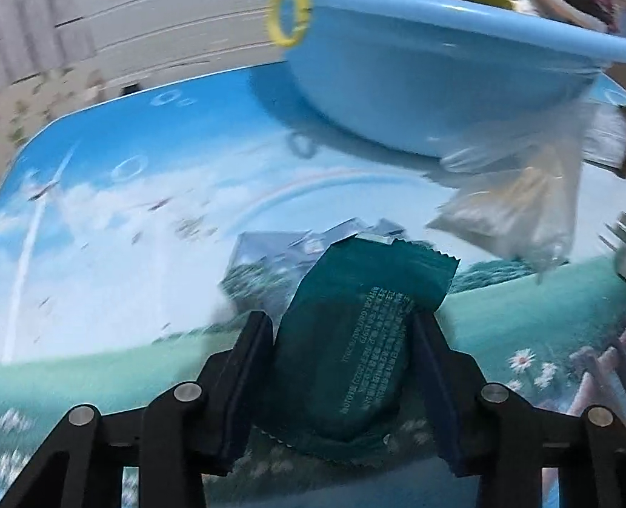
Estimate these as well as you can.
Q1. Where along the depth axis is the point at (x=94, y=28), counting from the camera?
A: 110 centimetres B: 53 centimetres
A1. B

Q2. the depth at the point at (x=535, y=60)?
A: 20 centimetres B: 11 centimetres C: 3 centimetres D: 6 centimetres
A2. B

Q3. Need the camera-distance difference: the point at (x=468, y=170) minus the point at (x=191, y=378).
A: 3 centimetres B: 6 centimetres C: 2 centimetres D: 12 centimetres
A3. A

